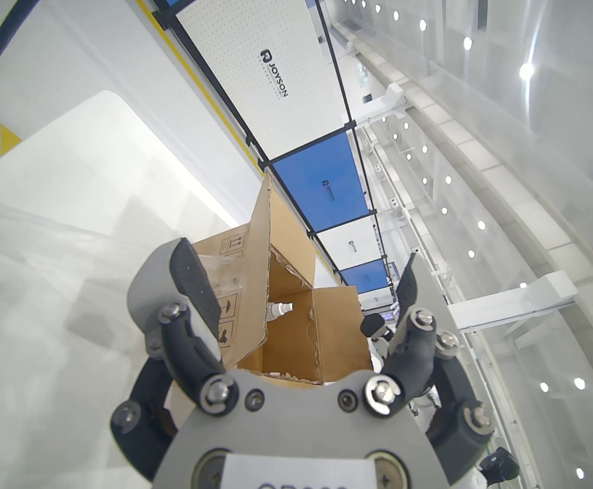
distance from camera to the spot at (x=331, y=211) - 3.2m.
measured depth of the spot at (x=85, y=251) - 0.3m.
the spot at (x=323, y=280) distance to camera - 3.6m.
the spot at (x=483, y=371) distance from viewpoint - 5.3m.
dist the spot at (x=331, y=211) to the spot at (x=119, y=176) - 3.0m.
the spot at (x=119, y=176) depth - 0.4m.
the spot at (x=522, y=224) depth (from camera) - 3.9m.
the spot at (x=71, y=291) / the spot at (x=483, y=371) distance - 7.7m.
